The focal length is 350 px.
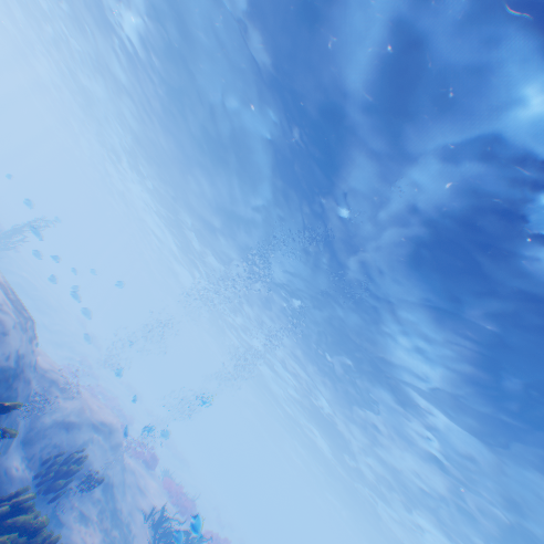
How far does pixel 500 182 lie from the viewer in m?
7.84

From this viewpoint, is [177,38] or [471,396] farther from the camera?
[177,38]

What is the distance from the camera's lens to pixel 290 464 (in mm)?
72207

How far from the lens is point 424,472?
2047cm

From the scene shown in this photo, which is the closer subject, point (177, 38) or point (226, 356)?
point (177, 38)

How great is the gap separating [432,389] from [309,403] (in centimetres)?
1968

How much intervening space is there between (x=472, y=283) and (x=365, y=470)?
26.5 metres

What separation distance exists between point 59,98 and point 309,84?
50046 mm

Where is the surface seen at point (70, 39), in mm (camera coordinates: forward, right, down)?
(29415, -15829, -18450)

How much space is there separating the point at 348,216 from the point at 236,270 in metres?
16.2

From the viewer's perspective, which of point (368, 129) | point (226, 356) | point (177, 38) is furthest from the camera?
point (226, 356)

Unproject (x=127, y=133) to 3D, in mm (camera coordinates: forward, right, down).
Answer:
(31228, -12125, -11816)

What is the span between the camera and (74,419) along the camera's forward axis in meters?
9.84

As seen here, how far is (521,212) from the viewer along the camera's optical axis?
25.6ft

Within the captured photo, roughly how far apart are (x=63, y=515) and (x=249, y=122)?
14.0 m

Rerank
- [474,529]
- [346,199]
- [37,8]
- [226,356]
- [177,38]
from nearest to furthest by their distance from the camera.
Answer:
1. [346,199]
2. [177,38]
3. [474,529]
4. [37,8]
5. [226,356]

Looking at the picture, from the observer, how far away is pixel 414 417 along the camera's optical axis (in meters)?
17.6

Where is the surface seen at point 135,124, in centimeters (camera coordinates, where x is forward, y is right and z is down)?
(2807, -1033, -1132)

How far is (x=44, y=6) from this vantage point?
2995 cm

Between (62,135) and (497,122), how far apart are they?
249ft

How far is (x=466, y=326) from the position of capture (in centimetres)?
1122

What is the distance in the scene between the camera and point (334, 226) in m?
14.2

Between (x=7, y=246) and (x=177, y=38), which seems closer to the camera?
(x=177, y=38)
